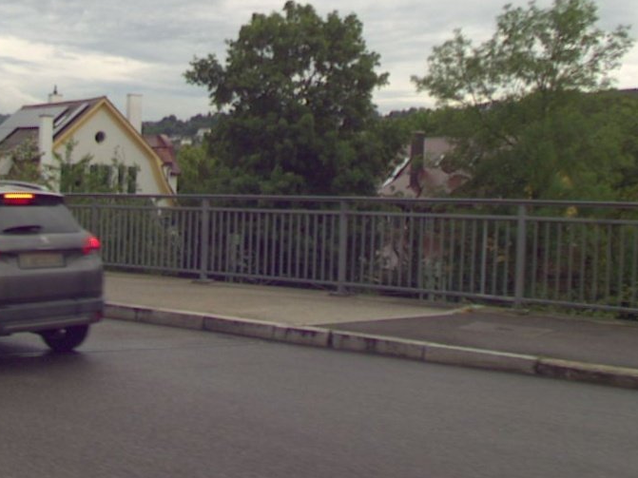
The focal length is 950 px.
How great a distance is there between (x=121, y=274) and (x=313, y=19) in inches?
1049

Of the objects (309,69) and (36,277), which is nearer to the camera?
(36,277)

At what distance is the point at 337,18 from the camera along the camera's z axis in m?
32.8

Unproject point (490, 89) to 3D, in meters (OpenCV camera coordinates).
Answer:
(6.43, -5.60, 37.14)

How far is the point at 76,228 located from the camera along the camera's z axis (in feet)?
23.2

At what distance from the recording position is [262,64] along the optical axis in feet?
107

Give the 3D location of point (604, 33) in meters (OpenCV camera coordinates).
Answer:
(10.80, -7.71, 37.75)

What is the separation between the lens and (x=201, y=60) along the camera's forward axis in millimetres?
33808

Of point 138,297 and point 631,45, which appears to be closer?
point 138,297

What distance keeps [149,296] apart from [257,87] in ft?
83.8

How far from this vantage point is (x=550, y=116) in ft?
122

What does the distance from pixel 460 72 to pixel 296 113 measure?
9.15 meters

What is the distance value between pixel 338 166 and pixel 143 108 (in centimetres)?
1905

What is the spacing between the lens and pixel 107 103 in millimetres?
46224

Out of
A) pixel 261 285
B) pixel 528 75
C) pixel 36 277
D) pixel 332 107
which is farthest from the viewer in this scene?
pixel 528 75

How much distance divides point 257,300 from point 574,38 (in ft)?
90.2

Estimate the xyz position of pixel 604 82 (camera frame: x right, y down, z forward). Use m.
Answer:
(10.79, -5.90, 37.90)

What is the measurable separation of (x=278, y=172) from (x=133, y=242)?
2424 centimetres

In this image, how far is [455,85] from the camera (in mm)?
40060

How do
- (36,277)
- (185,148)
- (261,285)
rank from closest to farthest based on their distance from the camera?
(36,277) → (261,285) → (185,148)

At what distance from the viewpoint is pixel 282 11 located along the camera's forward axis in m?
35.6

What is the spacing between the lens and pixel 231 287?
497 inches

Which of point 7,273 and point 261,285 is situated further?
point 261,285
